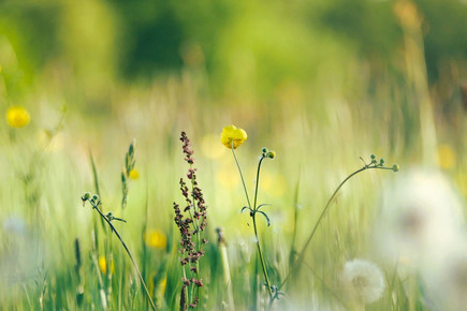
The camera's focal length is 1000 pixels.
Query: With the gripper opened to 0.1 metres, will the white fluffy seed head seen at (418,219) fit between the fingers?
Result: yes
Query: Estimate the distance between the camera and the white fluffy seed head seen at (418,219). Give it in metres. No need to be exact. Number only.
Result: 0.46
